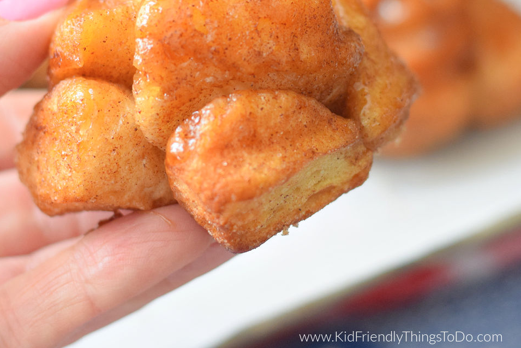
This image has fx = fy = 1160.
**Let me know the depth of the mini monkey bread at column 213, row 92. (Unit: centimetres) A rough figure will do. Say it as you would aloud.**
twenty-one centimetres

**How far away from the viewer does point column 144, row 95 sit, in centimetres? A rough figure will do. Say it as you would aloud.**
twenty-one centimetres

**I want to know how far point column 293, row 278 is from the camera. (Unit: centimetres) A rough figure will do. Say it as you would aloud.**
thirty-one centimetres

